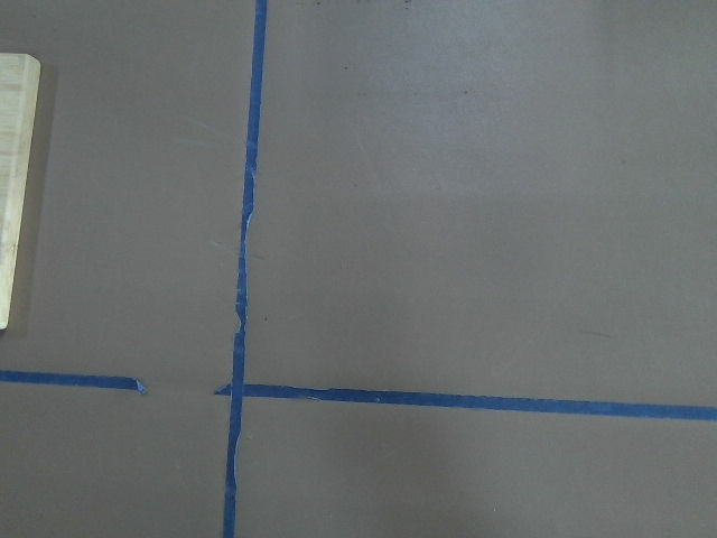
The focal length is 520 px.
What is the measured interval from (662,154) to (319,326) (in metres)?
0.296

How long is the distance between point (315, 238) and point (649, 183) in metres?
0.261

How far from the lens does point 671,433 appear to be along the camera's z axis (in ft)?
1.235

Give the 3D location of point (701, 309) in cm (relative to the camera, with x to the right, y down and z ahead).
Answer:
(25.2, 3.1, 38.1)

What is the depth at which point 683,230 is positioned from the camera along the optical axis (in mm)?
387

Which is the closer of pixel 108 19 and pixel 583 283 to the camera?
pixel 583 283

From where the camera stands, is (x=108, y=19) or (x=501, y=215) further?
(x=108, y=19)

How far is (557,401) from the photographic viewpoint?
38.8 cm

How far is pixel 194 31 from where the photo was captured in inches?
17.69

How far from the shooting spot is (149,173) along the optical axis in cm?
44.3

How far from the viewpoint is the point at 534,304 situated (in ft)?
1.299

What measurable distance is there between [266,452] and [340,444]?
2.35 inches

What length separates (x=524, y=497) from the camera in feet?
1.262

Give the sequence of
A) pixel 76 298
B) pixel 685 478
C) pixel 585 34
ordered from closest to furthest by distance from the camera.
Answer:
pixel 685 478, pixel 585 34, pixel 76 298

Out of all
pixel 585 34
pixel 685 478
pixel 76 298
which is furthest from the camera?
pixel 76 298

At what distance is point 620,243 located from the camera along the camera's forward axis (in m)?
0.392

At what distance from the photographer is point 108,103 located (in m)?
0.454

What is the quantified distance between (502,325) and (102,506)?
0.354 m

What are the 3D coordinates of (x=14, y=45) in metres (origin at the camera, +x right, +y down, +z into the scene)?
(-0.316, -0.203, 0.470)

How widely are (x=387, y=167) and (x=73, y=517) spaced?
38.5 cm

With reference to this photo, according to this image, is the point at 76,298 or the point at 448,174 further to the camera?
the point at 76,298

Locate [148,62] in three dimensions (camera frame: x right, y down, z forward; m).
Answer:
(-0.185, -0.179, 0.452)

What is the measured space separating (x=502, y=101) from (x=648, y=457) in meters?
0.290
